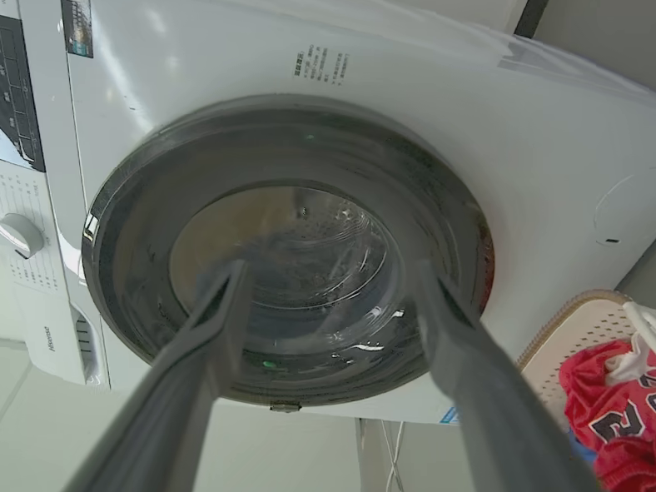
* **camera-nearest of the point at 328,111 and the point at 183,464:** point at 183,464
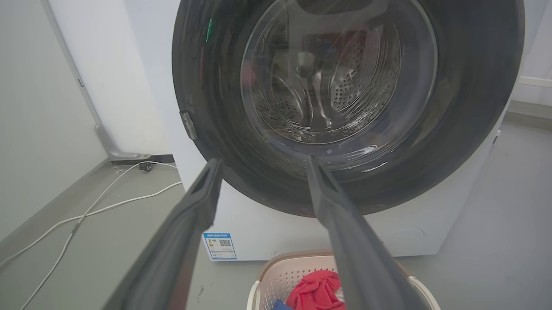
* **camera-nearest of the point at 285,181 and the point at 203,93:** point at 203,93
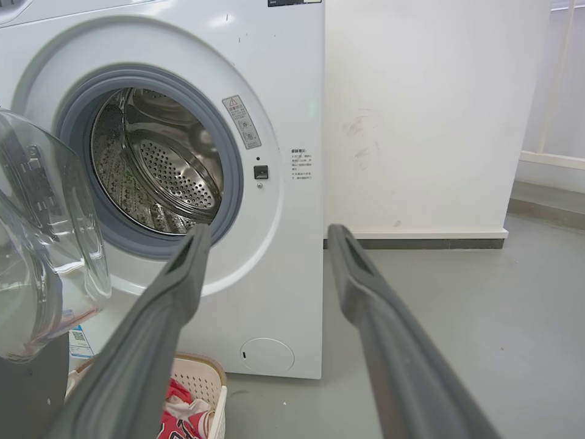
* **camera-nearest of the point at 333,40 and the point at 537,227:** point at 333,40
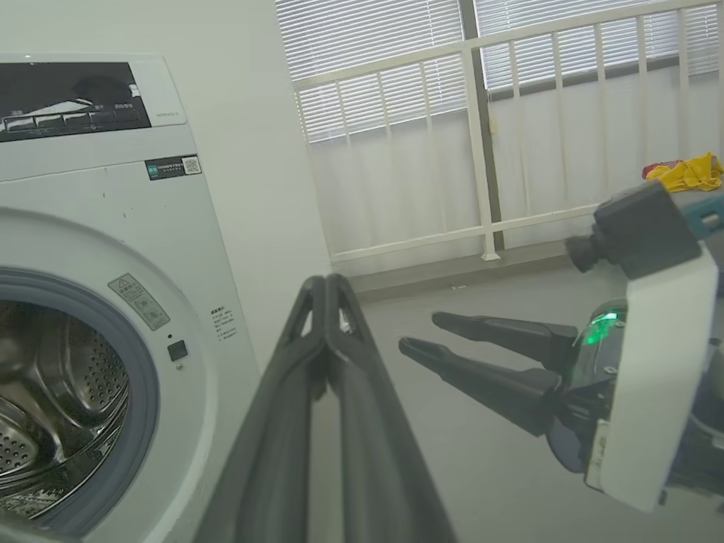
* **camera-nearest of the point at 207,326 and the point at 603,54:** point at 207,326
